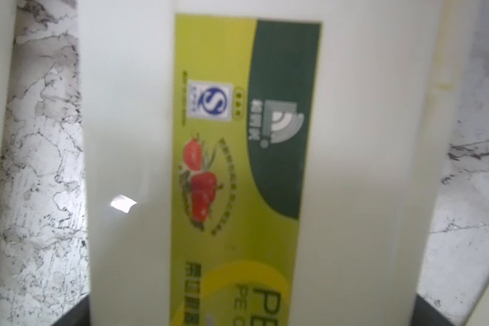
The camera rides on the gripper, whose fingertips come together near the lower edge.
The lateral shift required before the jaws line up with the yellow label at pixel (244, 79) is 0.3 cm to the left.
The distance from the camera to the yellow label is 6.1 cm.
